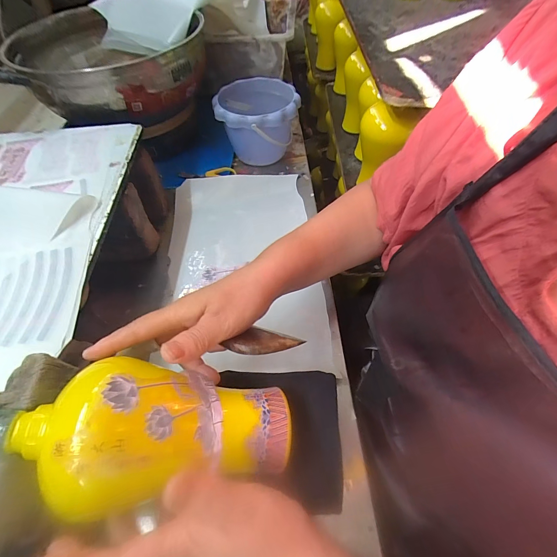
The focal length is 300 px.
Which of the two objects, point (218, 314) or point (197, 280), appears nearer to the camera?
point (218, 314)

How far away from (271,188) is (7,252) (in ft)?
1.316

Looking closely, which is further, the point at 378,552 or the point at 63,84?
the point at 63,84

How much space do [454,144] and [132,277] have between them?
442 mm

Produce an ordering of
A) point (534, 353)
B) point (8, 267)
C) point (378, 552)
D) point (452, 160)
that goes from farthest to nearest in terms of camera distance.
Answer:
point (8, 267) > point (378, 552) > point (452, 160) > point (534, 353)

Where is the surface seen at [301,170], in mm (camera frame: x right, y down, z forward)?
(46, -216, 604)

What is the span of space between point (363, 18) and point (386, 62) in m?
0.231

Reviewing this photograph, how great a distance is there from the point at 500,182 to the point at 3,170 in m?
0.572

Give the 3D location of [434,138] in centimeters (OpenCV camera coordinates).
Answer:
(12.7, -11.4, 24.4)

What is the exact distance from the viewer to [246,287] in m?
0.258

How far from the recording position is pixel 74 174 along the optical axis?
397mm

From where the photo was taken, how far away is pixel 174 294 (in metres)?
0.441

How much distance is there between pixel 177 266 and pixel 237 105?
36.3cm

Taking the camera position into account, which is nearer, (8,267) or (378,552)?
(378,552)

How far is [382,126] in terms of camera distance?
54.5 cm

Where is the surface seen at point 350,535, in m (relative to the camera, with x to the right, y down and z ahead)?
(0.069, 0.248, 0.289)

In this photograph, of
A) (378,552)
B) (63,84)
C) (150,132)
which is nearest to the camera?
(378,552)

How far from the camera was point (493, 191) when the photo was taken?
0.667 feet

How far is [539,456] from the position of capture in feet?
0.573

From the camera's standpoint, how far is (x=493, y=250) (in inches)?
8.20

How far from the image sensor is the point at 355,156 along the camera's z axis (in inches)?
29.24

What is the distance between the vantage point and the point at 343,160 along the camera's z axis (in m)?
0.736

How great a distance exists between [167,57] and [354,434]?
22.79 inches
